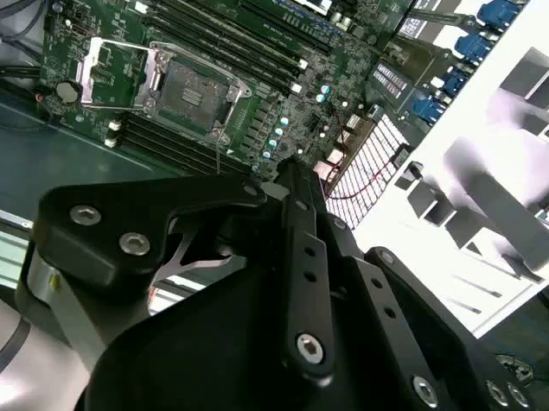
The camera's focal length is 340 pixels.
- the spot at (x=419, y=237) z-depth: 44.3 cm
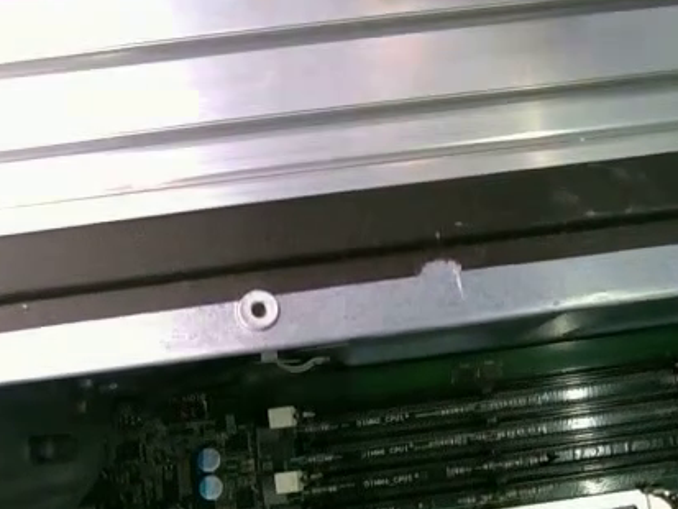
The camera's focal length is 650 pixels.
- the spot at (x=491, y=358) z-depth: 22.9 cm
